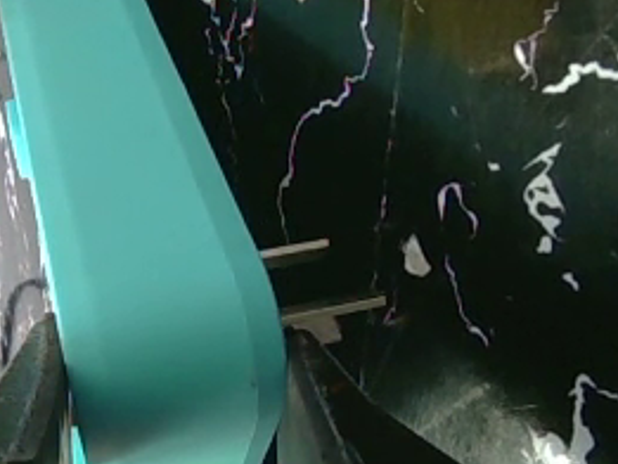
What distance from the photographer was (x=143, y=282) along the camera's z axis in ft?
0.417

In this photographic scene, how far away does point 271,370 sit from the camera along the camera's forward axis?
0.423 ft

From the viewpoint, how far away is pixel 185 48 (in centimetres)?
20.0

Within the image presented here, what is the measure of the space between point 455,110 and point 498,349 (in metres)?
0.033

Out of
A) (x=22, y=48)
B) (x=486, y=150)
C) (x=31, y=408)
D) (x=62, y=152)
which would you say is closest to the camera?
(x=31, y=408)

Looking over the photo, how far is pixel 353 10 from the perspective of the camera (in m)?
0.143

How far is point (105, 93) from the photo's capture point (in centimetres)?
16.2

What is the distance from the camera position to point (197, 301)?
0.414 ft

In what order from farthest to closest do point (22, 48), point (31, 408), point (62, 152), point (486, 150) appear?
point (22, 48) → point (62, 152) → point (486, 150) → point (31, 408)

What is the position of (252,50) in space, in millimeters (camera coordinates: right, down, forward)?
(-11, -34, 173)

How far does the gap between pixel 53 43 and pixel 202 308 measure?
0.247 ft

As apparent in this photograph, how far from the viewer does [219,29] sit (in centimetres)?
18.4

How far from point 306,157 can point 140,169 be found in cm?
3.2

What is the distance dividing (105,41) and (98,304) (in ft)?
0.228

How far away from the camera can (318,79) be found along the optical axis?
0.512 feet

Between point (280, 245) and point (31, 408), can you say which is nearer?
point (31, 408)

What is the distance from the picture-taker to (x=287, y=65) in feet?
0.538

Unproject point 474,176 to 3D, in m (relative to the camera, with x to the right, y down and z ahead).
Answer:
(0.022, -0.007, 0.127)

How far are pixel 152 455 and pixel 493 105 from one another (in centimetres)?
7.1

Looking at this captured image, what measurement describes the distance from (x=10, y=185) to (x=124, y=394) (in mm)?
288

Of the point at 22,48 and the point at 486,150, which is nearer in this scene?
the point at 486,150

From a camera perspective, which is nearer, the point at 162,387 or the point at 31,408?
the point at 31,408

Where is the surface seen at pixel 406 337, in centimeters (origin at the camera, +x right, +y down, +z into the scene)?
(1.5, 1.7, 15.0)
